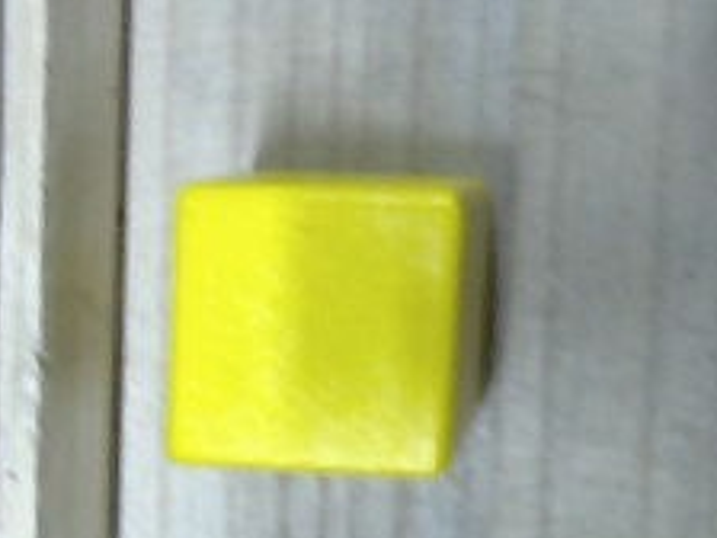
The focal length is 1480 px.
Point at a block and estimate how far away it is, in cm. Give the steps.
Position in the image: (331, 293)
Edges: (321, 472), (334, 178)
Size in pixels = sqrt((334 - 321)^2 + (472 - 178)^2) = 294 px
Physical size: about 4.9 cm
Depth = focal length * physical size / size in pixels = 1480 * 4.9 / 294 = 24.7 cm
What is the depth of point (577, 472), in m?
0.292
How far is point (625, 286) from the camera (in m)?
0.287
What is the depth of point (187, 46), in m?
0.290
